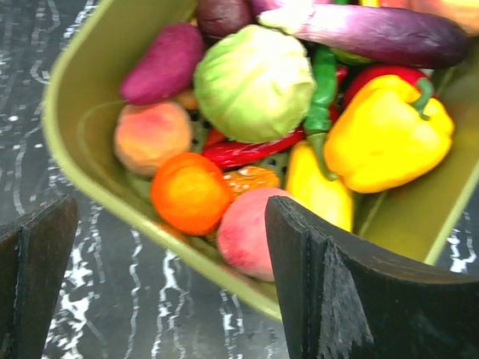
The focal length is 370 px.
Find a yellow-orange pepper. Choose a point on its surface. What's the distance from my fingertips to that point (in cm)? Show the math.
Where the fingertips would meet: at (169, 202), depth ≈ 14.9 cm
Yellow-orange pepper: at (389, 135), depth ≈ 25.3 cm
Forward = object depth - fingertip depth = 25.3 - 14.9 = 10.4 cm
Right of the fingertips ≈ 14.6 cm
Down from the fingertips ≈ -3.4 cm
Total distance = sqrt(forward^2 + right^2 + down^2) = sqrt(10.4^2 + 14.6^2 + (-3.4)^2) = 18.2 cm
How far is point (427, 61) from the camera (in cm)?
29.5
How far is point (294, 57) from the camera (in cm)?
28.7
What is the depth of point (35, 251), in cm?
10.8
